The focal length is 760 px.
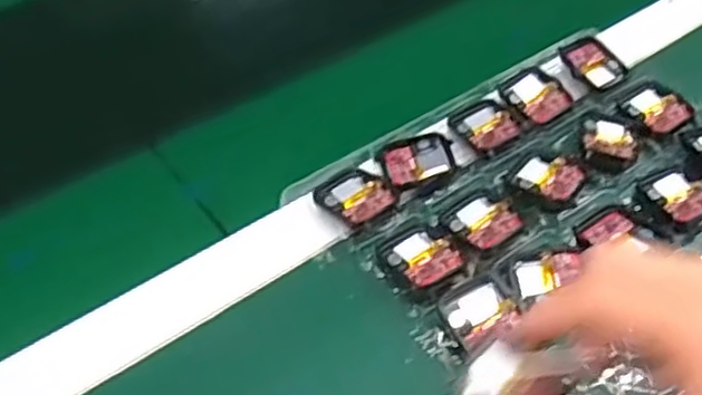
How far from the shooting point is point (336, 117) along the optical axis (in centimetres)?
165.1

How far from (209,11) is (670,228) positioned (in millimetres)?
1545

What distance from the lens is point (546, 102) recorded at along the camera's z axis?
1.592 feet

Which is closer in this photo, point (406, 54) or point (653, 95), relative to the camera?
point (653, 95)

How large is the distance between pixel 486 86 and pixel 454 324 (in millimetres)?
191

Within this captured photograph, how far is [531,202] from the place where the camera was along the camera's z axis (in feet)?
1.41

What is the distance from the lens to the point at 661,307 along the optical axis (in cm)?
25.2

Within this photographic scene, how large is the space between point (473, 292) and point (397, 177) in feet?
0.32

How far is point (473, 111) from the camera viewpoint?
0.48m

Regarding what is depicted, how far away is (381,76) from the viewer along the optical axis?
164.1cm

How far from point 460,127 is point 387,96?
1.17 m

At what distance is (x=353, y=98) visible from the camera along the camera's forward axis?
1.64 metres

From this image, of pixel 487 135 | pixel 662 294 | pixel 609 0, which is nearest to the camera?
pixel 662 294

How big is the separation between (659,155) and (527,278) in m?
0.13

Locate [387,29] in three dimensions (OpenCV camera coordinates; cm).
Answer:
(8.4, -37.5, 171.5)

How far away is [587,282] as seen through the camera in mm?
283

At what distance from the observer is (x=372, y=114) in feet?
5.41

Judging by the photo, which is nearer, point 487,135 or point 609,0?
point 487,135

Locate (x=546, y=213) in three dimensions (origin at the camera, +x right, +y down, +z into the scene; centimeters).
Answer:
(11.1, 0.9, 42.4)

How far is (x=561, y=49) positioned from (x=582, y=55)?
15 mm

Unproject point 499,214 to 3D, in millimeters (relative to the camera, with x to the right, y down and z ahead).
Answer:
(83, 10, 420)

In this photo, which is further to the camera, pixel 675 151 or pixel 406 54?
pixel 406 54

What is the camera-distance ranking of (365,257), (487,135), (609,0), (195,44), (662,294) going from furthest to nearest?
(195,44) > (609,0) > (487,135) > (365,257) > (662,294)
